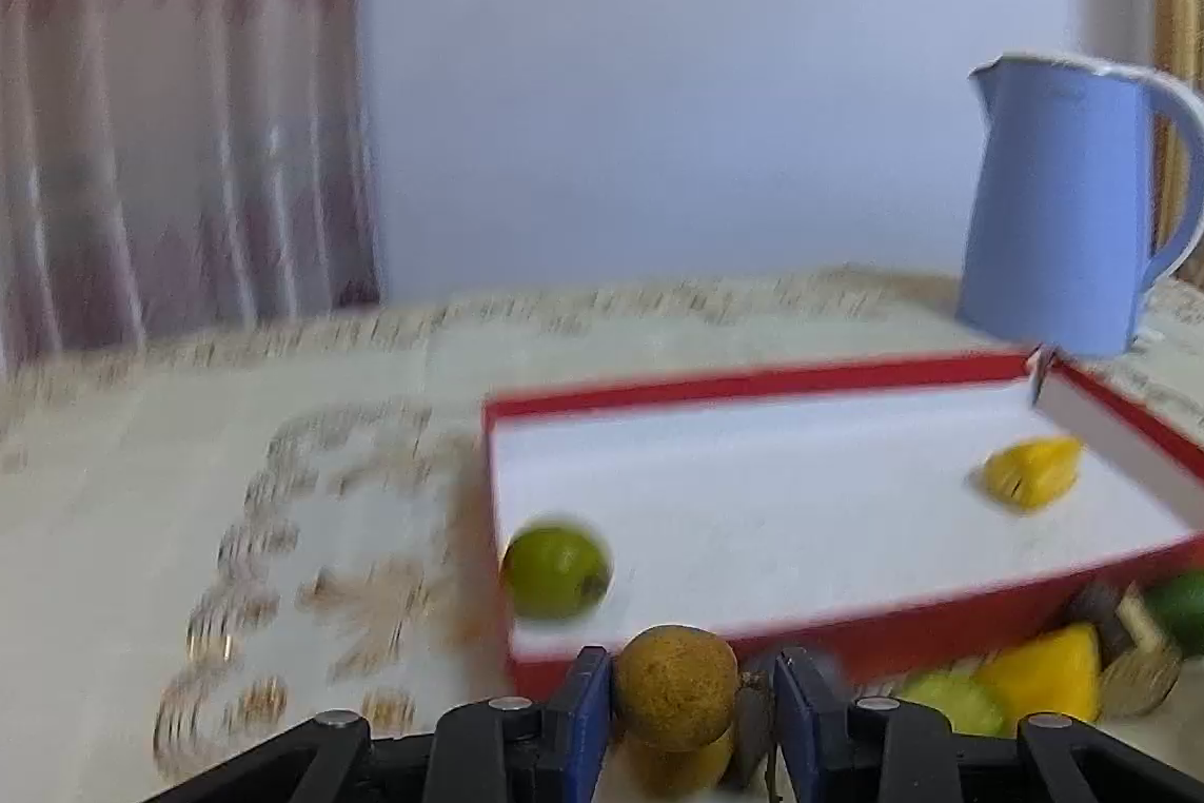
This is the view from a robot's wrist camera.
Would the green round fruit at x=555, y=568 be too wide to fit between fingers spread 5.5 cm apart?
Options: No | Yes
No
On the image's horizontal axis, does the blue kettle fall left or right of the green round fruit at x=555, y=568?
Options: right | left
right
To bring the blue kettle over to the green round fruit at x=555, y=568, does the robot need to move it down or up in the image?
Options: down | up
down
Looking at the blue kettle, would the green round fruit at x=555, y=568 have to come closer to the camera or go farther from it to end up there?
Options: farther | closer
farther
